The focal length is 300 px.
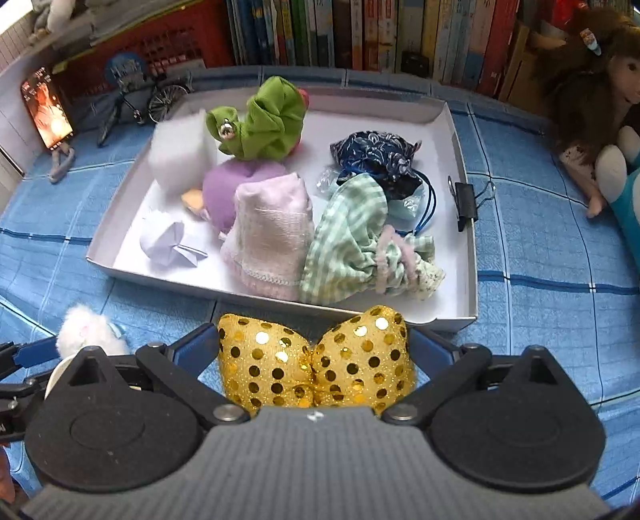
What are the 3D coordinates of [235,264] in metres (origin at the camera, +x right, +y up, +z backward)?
(-0.052, -0.006, -0.184)

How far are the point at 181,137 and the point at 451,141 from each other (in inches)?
9.59

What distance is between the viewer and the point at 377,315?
121 millimetres

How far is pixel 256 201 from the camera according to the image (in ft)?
0.509

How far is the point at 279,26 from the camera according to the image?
291 millimetres

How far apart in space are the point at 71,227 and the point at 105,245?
0.360 feet

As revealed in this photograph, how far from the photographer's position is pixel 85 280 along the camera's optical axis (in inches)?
8.84

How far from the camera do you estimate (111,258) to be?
8.75 inches

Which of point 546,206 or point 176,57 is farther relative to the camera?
point 176,57

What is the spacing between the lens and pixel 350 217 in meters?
0.162

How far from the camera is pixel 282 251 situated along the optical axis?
16.7 cm

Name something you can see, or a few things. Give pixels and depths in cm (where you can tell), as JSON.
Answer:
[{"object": "pink cloth", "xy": [273, 232], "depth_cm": 16.2}, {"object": "binder clip", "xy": [467, 204], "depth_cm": 19.4}, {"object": "checked pouch", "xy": [348, 239], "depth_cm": 15.8}, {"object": "doll", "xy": [593, 91]}, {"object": "white foam block", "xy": [180, 152], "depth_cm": 22.4}, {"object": "gold sequin bow", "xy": [315, 359], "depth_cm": 11.9}]

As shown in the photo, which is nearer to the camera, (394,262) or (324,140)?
(394,262)

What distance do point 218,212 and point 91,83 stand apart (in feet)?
1.463

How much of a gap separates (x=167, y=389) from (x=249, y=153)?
19.8cm

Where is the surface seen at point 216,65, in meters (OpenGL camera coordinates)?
(-0.137, 0.255, -0.325)

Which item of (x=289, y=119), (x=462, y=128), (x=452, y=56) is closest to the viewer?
(x=289, y=119)

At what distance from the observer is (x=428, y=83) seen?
0.325m
